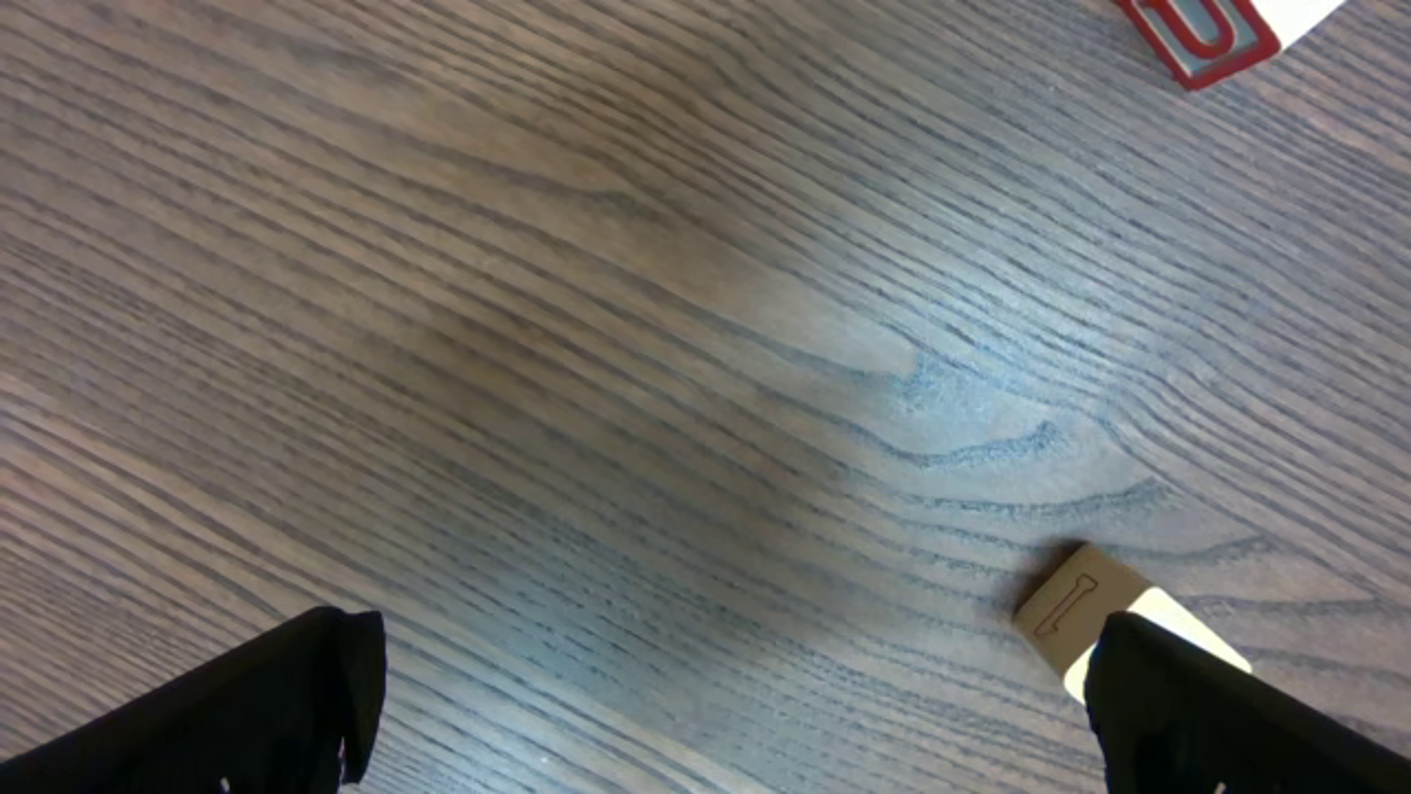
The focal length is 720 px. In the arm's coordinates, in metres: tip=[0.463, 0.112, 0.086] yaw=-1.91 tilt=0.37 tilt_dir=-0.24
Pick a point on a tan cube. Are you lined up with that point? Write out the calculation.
Tan cube: at (1094, 587)
Where the gripper would land: (718, 504)
Gap right in the image ≈ 0.087 m
Gap up in the image ≈ -0.016 m
Image right, in the arm's axes = (cos(yaw), sin(yaw)) = (cos(-1.91), sin(-1.91)) = (-0.333, -0.943)
Image up, in the arm's axes = (-sin(yaw), cos(yaw)) = (0.943, -0.333)
Move = gap right * image right + gap up * image up = 0.087 * (-0.333, -0.943) + (-0.016) * (0.943, -0.333) = (-0.044, -0.077) m
Target = tip + move = (0.463, 0.112) + (-0.044, -0.077) = (0.419, 0.035) m
Length of the move = sqrt((-0.044)^2 + (-0.077)^2) = 0.089 m
Lined up (within 0.02 m)? 0.089 >= 0.02, so no
